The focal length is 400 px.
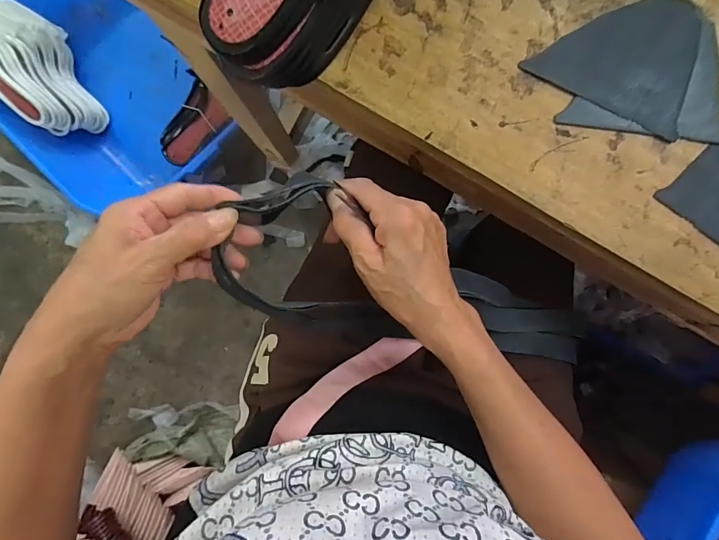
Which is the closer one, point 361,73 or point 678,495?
point 361,73

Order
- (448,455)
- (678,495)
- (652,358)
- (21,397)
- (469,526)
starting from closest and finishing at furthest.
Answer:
1. (469,526)
2. (21,397)
3. (448,455)
4. (678,495)
5. (652,358)

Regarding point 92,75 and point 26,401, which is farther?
point 92,75

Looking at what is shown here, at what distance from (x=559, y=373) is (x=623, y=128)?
0.268m

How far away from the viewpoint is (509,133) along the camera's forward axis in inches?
12.66

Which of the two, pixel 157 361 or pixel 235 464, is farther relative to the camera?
pixel 157 361

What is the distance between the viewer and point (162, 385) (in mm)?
1016

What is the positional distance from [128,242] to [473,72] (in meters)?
0.282

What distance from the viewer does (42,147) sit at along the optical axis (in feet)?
2.917

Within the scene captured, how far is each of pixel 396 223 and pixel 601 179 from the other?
0.186 meters

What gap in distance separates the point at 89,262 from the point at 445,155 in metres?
0.257

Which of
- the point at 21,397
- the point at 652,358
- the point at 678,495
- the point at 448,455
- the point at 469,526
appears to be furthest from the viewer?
the point at 652,358

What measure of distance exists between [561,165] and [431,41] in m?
0.144

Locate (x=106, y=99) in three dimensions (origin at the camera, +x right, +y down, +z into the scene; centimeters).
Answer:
(-60.4, -40.6, 99.0)

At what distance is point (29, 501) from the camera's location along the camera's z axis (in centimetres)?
23.6

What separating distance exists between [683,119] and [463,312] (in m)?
0.241

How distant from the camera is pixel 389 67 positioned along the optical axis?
322mm

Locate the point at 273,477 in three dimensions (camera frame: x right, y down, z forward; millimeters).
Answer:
(-58, 141, 275)

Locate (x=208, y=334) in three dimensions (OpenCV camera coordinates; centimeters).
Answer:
(-36.9, 16.0, 100.3)

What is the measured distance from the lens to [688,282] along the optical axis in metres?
0.323

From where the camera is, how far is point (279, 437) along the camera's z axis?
345mm

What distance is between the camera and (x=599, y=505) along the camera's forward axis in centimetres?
27.2

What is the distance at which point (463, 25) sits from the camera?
0.322m
